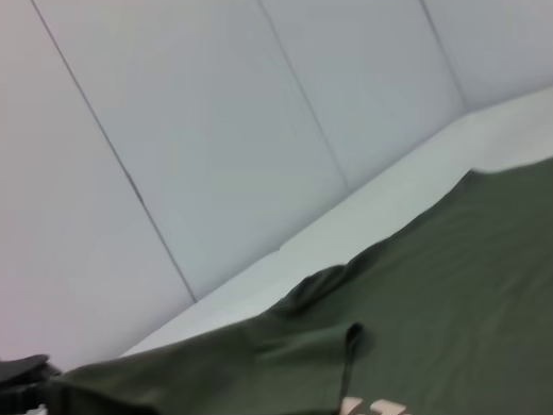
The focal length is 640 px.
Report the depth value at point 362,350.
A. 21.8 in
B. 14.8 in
A
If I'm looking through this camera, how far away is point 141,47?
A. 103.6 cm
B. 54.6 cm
A
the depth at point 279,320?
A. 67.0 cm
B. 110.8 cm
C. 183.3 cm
A
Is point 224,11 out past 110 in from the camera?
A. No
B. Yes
A
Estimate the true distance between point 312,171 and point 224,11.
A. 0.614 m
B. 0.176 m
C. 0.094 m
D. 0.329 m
D
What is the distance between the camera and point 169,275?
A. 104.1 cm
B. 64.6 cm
A
